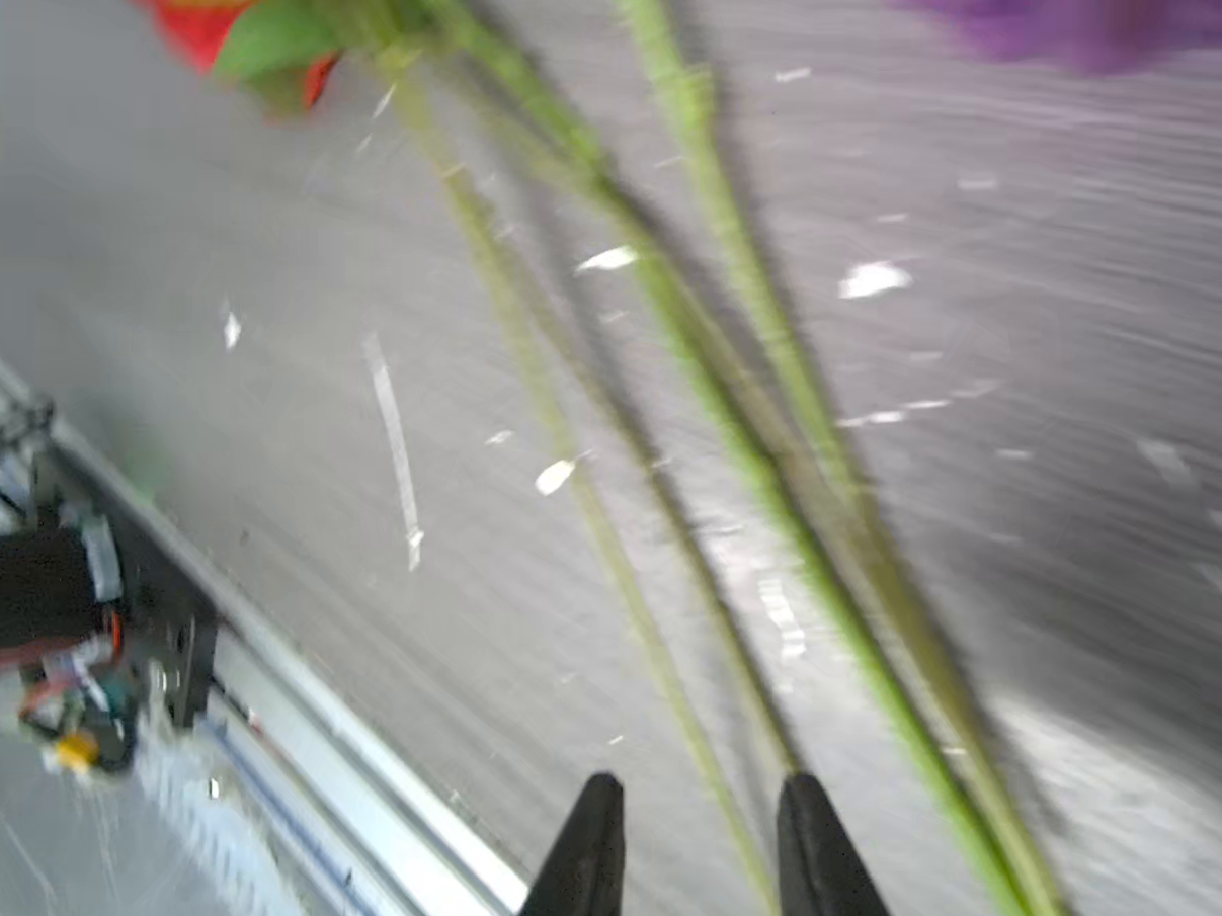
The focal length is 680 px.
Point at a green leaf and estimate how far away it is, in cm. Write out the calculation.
Position in the image: (278, 33)
Edges: (214, 66), (321, 14)
Size in pixels = sqrt((321 - 214)^2 + (66 - 14)^2) = 119 px
True size ≈ 3.3 cm
Distance from the camera = focal length * true size / size in pixels = 680 * 3.3 / 119 = 18.9 cm
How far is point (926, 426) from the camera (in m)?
0.147
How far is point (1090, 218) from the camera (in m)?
0.130
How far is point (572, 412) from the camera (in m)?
0.198
